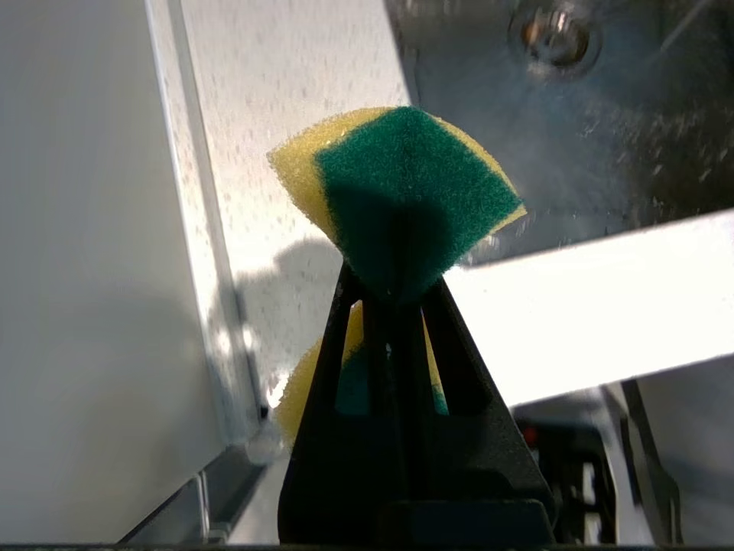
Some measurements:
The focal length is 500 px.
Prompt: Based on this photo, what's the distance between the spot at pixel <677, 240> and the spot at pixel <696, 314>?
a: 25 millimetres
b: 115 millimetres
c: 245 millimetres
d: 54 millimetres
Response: d

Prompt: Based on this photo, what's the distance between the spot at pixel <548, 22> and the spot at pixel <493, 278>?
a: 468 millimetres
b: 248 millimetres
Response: a

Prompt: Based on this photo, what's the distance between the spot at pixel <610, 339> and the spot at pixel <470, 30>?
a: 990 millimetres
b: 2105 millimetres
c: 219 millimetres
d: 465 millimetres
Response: d

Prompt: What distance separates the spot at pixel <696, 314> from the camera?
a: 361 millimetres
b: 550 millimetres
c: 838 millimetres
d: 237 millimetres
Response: a

